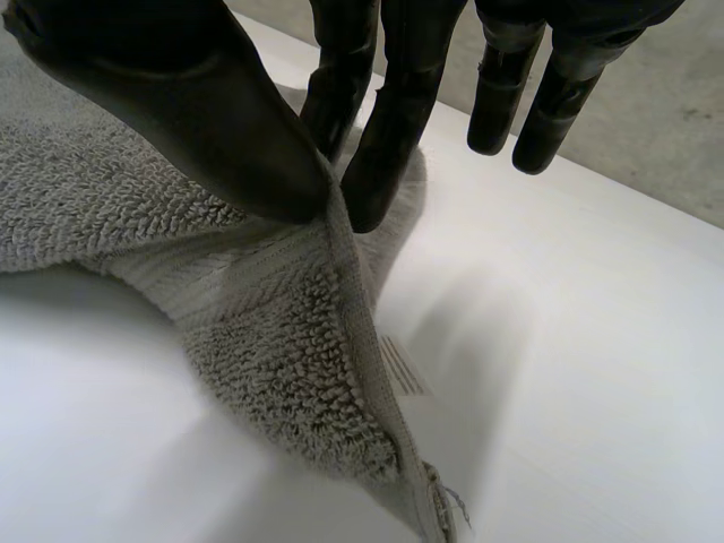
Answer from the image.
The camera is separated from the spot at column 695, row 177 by 56.2 centimetres.
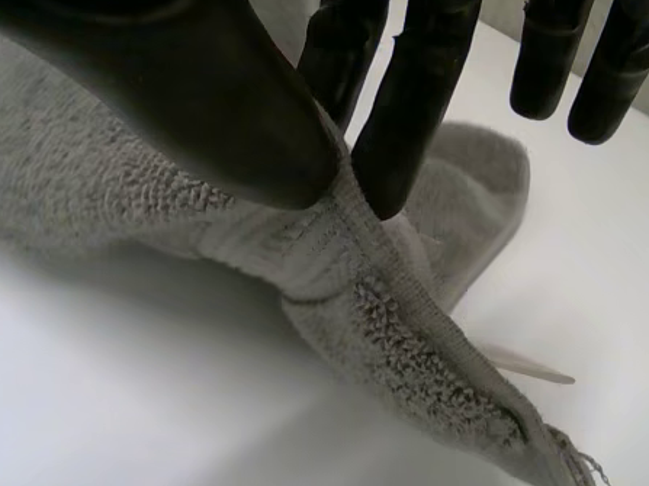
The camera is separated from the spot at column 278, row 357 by 35.7 centimetres.
